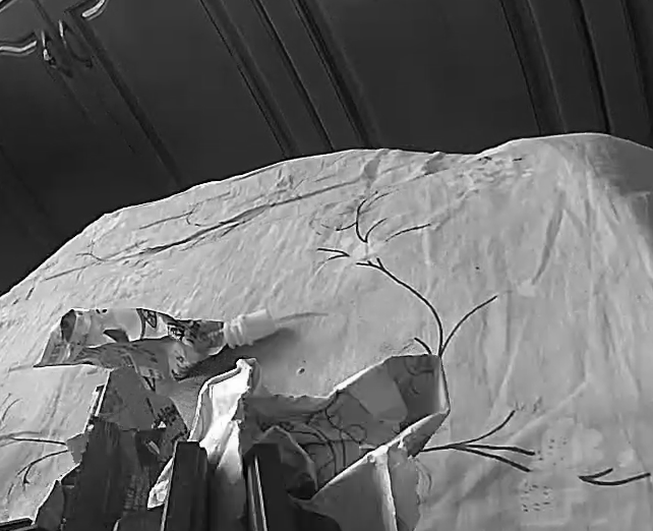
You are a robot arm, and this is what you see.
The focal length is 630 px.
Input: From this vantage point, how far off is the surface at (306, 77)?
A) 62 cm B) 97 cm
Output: B
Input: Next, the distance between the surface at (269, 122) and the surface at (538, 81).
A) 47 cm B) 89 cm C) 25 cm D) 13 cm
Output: A
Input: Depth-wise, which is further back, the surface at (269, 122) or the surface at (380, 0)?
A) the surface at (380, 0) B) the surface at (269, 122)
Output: B
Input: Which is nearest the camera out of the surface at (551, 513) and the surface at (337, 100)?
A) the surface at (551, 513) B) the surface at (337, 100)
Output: A
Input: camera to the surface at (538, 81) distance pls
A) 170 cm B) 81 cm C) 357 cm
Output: B
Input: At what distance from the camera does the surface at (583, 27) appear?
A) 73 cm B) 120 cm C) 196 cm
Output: A
